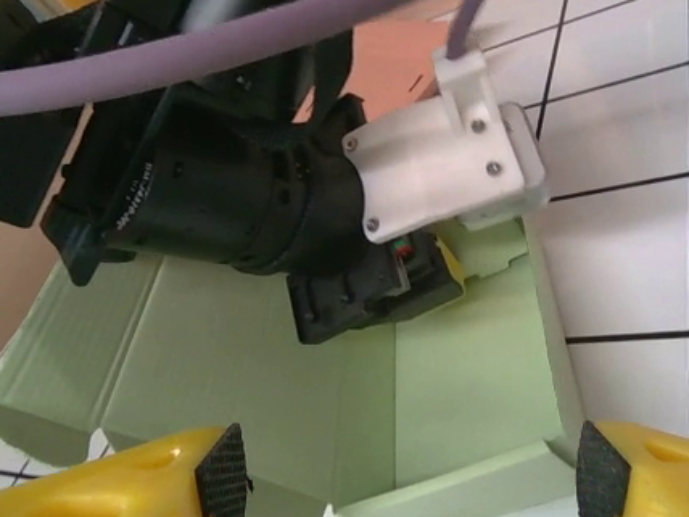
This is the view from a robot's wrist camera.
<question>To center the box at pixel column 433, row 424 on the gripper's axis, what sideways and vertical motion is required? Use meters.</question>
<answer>The alignment correction needed for the box at pixel column 433, row 424 in the gripper's own frame is 0.016 meters to the right and 0.157 meters down.</answer>
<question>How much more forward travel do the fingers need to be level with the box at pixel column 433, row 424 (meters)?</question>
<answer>Looks like 0.169 meters.</answer>
